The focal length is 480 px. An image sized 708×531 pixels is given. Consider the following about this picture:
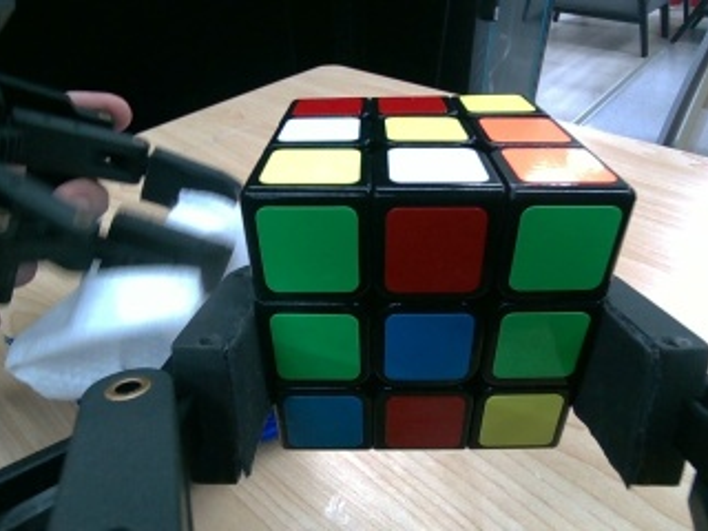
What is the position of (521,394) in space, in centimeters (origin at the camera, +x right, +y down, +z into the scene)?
(3.2, 2.4, 8.9)

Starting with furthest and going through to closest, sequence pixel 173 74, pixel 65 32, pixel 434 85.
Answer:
pixel 434 85 > pixel 173 74 > pixel 65 32

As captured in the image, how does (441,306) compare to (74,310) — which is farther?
(74,310)

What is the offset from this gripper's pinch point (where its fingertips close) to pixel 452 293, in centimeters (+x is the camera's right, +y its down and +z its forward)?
(0.2, -0.4, -3.4)

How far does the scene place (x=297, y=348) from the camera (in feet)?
0.277

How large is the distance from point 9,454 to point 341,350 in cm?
21.6

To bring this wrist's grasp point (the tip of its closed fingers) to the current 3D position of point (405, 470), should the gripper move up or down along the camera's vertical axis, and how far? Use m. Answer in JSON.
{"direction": "down", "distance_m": 0.080}

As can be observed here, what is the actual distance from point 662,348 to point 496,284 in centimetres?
2.5

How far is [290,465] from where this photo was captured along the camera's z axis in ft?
0.686

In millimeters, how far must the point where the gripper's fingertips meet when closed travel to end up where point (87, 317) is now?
112

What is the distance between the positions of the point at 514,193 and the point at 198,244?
0.409 ft

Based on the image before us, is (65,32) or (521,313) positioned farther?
(65,32)

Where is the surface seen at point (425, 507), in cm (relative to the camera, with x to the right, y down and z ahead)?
(2.9, 9.8, 19.2)

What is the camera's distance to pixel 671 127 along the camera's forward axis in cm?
140.2

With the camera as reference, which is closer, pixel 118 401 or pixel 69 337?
pixel 118 401

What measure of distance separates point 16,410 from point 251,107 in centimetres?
37.9

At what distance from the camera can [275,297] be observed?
7.9cm

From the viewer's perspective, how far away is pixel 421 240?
73 millimetres

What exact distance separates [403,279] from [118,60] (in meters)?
1.091

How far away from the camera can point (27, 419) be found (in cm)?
23.6

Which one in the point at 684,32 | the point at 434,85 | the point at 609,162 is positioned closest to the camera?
the point at 609,162

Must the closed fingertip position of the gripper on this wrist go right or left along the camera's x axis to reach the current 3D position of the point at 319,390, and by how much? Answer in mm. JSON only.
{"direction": "left", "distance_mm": 21}

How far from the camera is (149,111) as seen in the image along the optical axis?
1.050 meters

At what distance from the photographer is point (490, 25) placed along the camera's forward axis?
1.296 metres

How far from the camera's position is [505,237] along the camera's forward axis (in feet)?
0.238

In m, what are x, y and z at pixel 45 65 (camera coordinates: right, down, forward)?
(-0.546, -0.356, 0.873)

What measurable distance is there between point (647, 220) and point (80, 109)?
0.357 m
